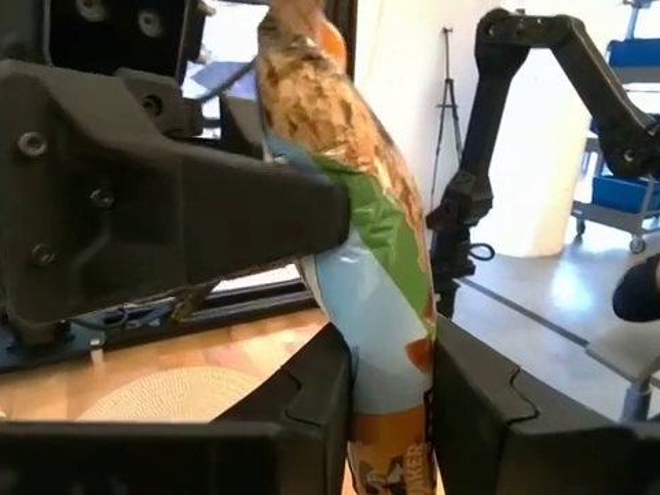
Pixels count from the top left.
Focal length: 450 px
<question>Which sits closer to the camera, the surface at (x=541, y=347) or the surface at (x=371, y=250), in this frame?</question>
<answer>the surface at (x=371, y=250)</answer>
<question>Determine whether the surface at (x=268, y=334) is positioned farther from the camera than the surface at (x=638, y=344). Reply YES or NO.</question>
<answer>NO</answer>
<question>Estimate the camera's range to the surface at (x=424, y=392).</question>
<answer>8.5 centimetres</answer>
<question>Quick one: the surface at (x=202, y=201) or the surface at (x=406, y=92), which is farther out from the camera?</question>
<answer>the surface at (x=406, y=92)</answer>
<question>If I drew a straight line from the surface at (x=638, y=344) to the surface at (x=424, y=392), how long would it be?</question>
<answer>79.3 centimetres</answer>
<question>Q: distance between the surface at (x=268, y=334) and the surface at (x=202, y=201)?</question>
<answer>50.8 centimetres</answer>
